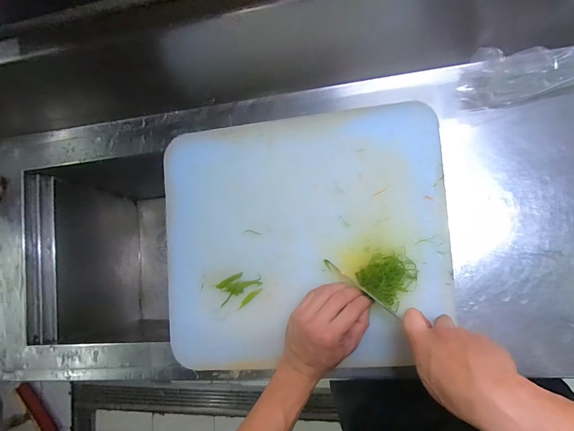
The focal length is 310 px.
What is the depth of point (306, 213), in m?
0.411
